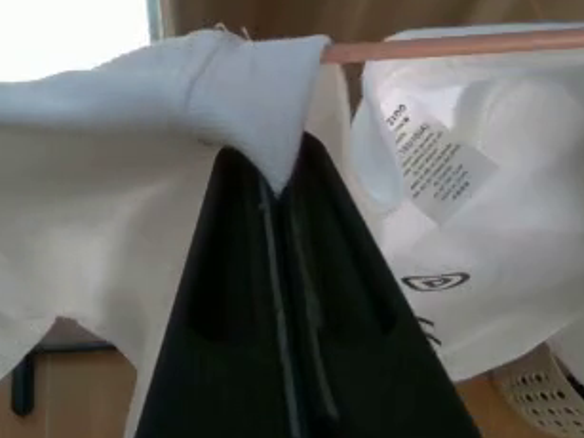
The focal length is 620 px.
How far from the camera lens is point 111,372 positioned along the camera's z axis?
1285 millimetres

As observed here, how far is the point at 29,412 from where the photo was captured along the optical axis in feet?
3.98

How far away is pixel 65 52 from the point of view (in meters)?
1.26

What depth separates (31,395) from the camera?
1227 millimetres

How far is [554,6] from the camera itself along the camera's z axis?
887 millimetres

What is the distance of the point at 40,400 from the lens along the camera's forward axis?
123.8 cm

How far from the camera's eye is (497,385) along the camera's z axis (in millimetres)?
1388
